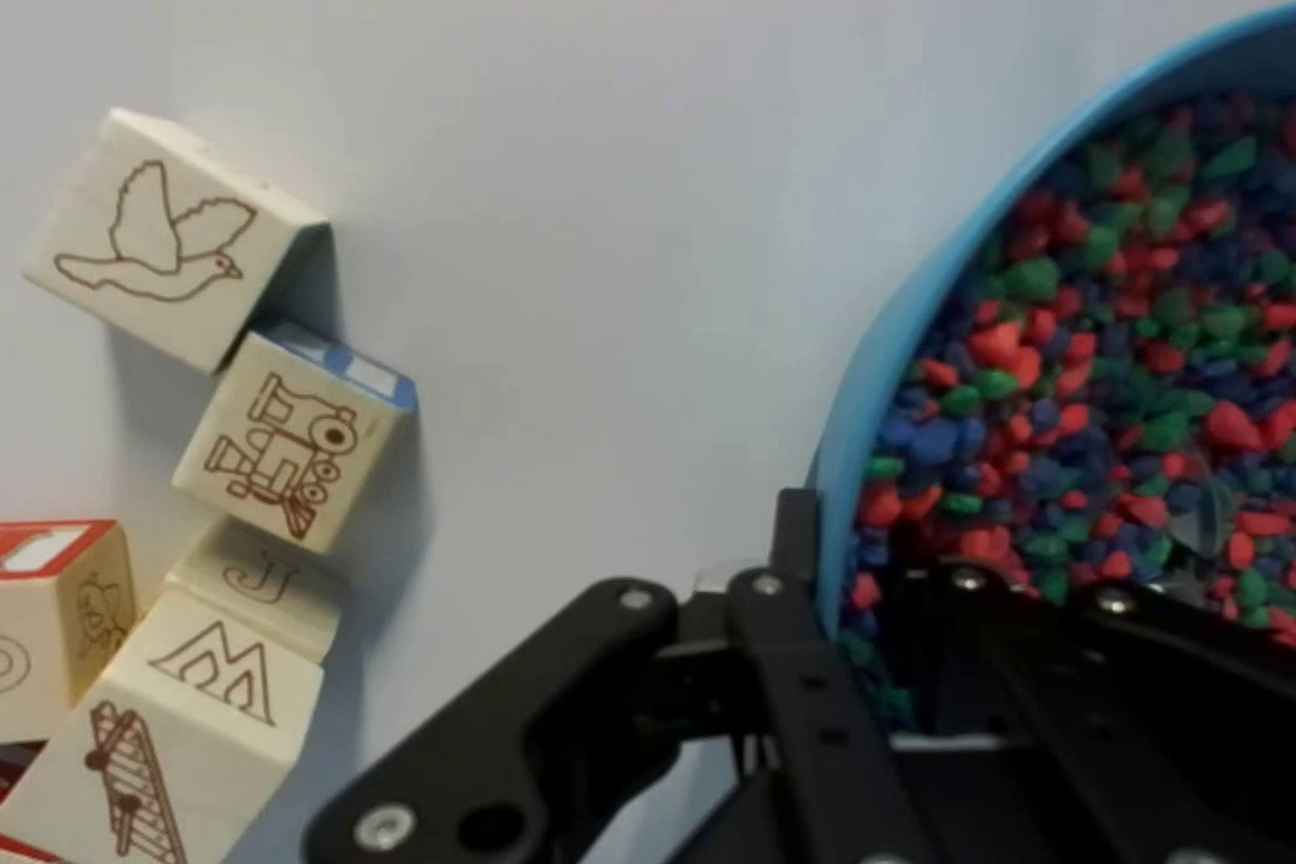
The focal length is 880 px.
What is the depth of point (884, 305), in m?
0.178
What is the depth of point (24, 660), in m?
0.150
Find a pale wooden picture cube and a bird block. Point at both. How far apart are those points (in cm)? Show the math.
Pale wooden picture cube: at (311, 406), depth ≈ 15.0 cm
Bird block: at (172, 232), depth ≈ 13.7 cm
Gap across the image ≈ 3.1 cm
Depth gap = 15.0 − 13.7 = 1.3 cm
Straight-line distance = √(gap across the image² + depth gap²) = √(3.1² + 1.3²) = 3.4 cm
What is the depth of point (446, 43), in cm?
16.3
